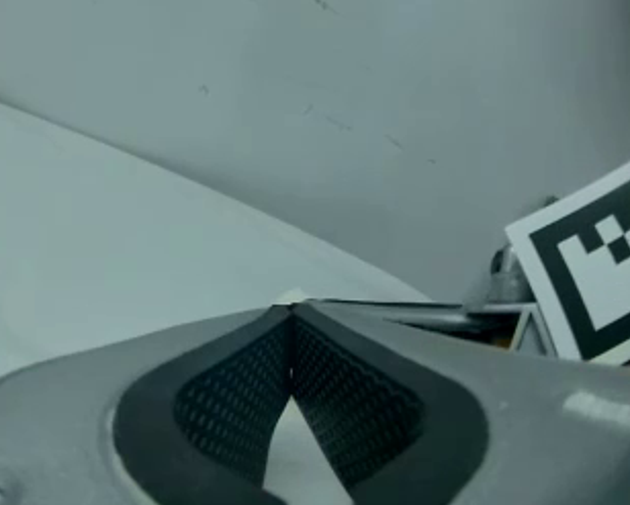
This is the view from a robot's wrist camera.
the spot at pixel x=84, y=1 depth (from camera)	24 cm.
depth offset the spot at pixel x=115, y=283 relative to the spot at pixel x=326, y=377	11 cm.
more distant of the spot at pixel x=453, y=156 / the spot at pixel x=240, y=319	The spot at pixel x=453, y=156.
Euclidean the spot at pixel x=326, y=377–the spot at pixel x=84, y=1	47 cm.
